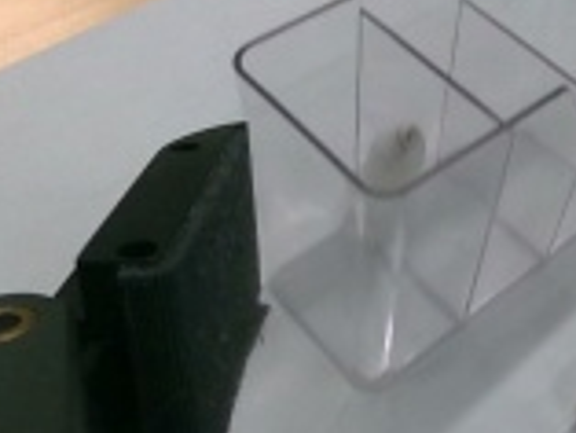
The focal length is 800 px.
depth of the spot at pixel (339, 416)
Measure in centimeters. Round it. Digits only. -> 25
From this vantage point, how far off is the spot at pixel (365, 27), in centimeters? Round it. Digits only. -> 22
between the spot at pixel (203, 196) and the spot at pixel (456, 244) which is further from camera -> spot at pixel (456, 244)
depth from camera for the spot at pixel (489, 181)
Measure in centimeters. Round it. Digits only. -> 20
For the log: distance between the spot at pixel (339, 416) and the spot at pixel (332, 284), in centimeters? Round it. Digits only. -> 5
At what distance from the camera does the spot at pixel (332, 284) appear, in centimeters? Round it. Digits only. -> 22
